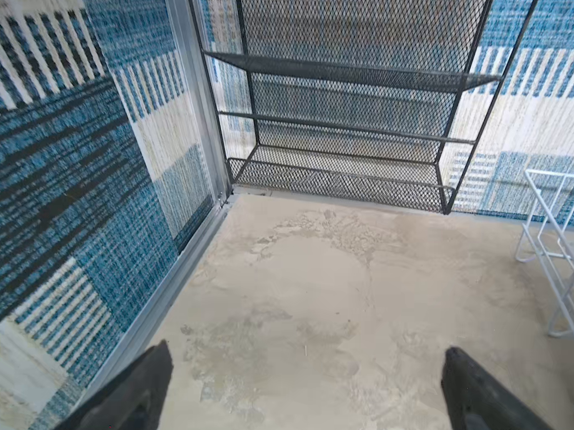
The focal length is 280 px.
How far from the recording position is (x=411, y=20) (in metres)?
0.367

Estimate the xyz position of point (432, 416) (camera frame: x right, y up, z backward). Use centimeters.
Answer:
(14.1, -18.1, -26.8)

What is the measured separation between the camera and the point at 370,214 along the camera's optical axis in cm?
49.7

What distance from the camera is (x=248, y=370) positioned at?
317 mm

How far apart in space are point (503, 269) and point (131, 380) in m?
0.476

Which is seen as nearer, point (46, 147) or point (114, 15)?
point (46, 147)

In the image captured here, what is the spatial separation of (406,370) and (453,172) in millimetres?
334

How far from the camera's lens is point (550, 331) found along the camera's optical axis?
31.6 cm

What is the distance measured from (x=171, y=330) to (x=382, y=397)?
0.826 ft

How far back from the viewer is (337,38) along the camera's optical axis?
1.331ft

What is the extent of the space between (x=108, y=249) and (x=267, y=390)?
0.825 feet

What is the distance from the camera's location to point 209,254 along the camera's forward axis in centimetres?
44.8

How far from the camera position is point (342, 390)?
293 millimetres

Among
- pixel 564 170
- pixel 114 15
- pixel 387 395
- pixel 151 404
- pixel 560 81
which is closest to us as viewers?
pixel 151 404

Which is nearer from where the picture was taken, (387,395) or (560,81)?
(387,395)

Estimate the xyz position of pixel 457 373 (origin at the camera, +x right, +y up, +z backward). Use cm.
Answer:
(5.8, -5.0, -9.2)

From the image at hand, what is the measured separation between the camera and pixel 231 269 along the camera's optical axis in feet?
1.395

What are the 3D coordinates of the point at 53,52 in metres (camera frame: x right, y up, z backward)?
(-0.224, 0.147, -0.278)

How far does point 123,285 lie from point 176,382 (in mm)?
157

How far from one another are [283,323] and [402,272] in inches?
7.21

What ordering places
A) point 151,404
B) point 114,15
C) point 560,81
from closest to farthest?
point 151,404
point 114,15
point 560,81

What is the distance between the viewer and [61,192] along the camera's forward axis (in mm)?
305

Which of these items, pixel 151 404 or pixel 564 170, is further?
pixel 564 170
